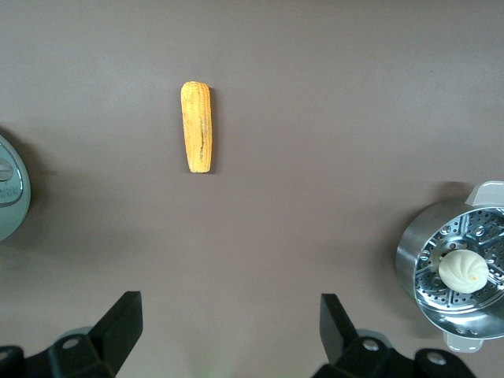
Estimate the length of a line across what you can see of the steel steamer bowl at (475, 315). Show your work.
Real size ≈ 23.9 cm
Opposite edges: (450, 201), (450, 336)
Size in the image = 336 - 201 = 135 px
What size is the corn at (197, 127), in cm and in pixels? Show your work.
Real size ≈ 15.1 cm
Opposite edges: (194, 82), (200, 172)
Size in the image = sqrt((200 - 194)^2 + (172 - 82)^2) = 90 px
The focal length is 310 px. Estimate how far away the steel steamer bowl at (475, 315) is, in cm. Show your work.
Depth = focal length * real size / size in the image = 310 * 23.9 / 135 = 54.9 cm
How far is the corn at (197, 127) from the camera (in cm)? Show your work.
Depth = focal length * real size / size in the image = 310 * 15.1 / 90 = 52.0 cm
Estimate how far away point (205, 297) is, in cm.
62.3
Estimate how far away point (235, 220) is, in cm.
58.7
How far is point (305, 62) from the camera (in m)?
0.525
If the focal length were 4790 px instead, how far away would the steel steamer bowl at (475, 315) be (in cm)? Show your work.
Depth = focal length * real size / size in the image = 4790 * 23.9 / 135 = 848.0 cm
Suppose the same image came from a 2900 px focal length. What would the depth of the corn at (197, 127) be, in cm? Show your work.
Depth = focal length * real size / size in the image = 2900 * 15.1 / 90 = 486.6 cm
